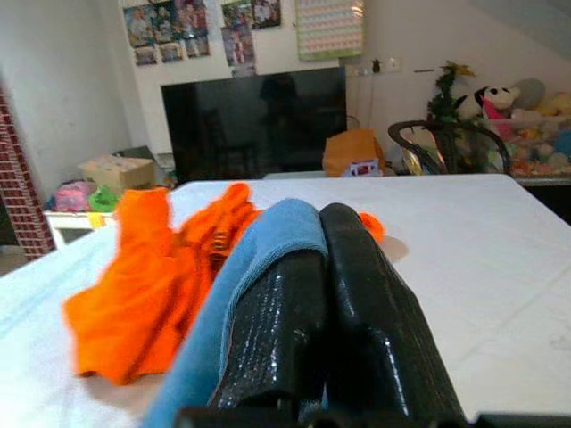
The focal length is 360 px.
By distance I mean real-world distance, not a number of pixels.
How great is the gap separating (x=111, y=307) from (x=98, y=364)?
40mm

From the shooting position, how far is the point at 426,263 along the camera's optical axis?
410 millimetres

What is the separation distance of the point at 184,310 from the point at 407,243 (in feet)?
0.961

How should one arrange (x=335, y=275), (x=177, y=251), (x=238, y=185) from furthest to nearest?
1. (x=238, y=185)
2. (x=177, y=251)
3. (x=335, y=275)

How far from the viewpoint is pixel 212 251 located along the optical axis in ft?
1.111

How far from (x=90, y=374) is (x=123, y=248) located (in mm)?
100

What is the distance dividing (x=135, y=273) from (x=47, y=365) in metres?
0.094

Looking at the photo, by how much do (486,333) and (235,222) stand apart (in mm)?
247

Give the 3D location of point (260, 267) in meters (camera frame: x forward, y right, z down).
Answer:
(0.067, -0.005, 0.011)

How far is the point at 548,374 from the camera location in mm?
253

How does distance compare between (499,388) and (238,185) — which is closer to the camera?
(499,388)

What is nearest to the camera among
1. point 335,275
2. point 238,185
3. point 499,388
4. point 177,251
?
point 335,275

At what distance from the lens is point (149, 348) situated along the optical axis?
27.2 centimetres

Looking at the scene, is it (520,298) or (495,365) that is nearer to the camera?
(495,365)

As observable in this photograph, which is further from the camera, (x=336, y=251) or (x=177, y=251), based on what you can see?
(x=177, y=251)

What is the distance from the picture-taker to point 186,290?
11.63 inches

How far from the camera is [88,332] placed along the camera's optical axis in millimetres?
266

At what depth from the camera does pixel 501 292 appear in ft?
1.142

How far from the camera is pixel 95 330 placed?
265 millimetres

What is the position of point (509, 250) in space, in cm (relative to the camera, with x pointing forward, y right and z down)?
(42.9, 26.7, 4.9)

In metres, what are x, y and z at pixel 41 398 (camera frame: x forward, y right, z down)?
(0.255, -0.170, 0.133)

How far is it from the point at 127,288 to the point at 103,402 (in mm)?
79

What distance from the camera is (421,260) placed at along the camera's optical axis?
1.370 ft
